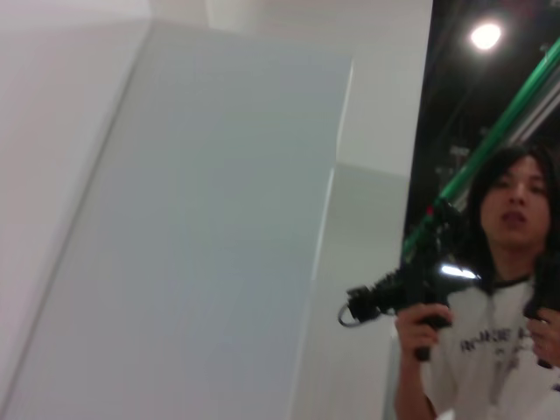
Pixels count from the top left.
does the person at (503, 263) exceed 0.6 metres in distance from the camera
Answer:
yes
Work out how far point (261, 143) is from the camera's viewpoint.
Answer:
0.89 metres
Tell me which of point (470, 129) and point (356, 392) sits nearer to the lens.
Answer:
point (356, 392)
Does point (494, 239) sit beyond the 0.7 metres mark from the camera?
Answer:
yes
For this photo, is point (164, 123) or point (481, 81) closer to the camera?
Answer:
point (164, 123)
